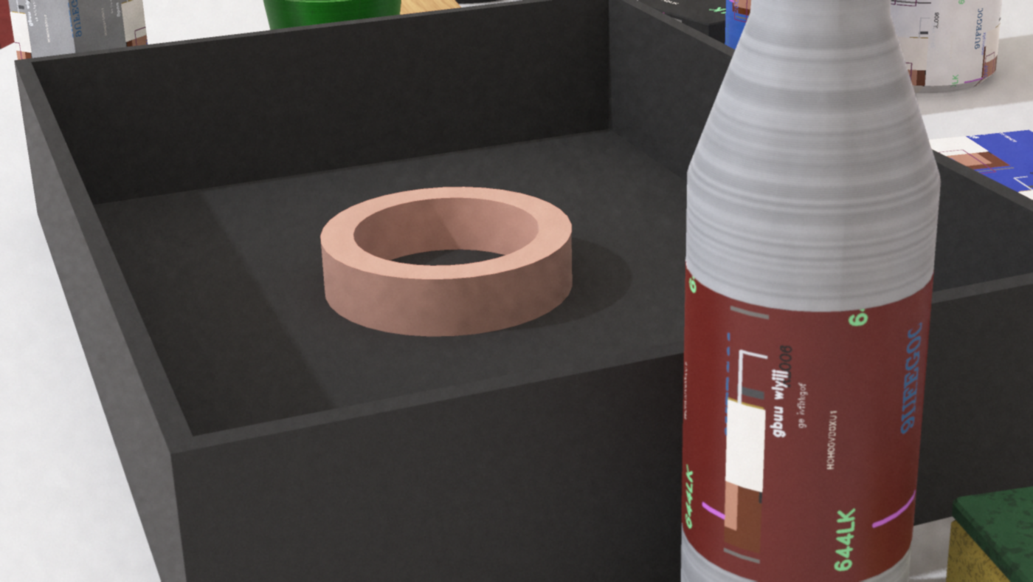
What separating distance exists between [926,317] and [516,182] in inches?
16.33

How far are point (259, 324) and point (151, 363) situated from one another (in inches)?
7.73

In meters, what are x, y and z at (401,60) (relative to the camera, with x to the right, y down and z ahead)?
(-0.057, -0.113, 0.813)

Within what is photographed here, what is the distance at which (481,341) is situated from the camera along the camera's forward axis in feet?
2.08

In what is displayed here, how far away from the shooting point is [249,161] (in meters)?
0.80

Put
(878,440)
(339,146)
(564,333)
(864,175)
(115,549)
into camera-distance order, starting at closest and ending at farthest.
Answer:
(864,175) < (878,440) < (115,549) < (564,333) < (339,146)

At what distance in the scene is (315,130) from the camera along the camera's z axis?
810mm

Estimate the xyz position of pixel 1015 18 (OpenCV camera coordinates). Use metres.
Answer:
(0.323, -0.176, 1.067)

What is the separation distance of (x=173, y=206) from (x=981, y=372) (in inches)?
16.47

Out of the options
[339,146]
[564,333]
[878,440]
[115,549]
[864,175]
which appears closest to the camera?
[864,175]

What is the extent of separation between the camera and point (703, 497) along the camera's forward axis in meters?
0.42

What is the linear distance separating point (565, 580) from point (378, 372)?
6.49 inches

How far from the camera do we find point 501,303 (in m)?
0.64

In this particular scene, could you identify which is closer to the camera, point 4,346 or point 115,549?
point 115,549

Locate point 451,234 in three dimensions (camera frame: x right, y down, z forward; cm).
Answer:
(-2.8, -2.4, 71.7)

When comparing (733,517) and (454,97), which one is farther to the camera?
(454,97)

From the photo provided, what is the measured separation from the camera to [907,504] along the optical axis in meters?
0.41

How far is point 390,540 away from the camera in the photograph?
0.44 meters

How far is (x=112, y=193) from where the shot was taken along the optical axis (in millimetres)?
785

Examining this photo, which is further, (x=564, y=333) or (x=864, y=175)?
(x=564, y=333)

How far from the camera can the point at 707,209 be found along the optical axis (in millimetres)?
387

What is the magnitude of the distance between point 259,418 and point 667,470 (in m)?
0.17

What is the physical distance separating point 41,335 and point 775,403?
364 millimetres
